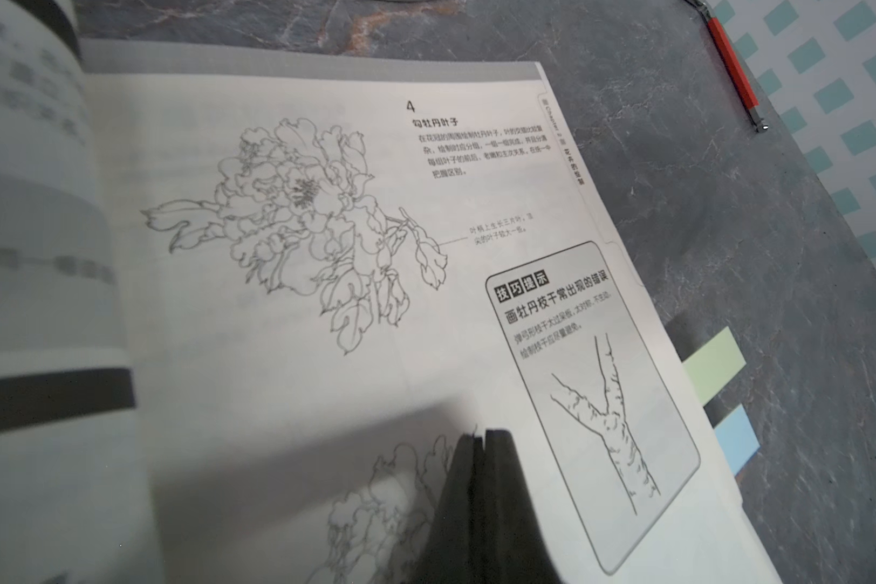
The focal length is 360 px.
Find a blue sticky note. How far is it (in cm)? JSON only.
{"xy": [735, 434], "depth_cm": 18.2}
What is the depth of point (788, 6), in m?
0.469
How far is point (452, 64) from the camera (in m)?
0.181
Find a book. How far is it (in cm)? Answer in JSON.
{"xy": [296, 266], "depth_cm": 10.4}
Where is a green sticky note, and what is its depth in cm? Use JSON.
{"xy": [713, 364], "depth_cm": 19.5}
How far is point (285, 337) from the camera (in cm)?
9.6
